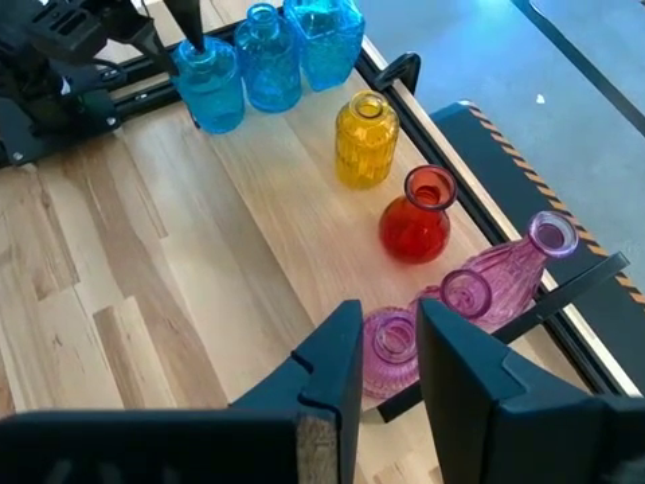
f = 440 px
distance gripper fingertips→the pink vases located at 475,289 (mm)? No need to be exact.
222
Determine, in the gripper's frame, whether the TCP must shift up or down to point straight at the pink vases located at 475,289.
down
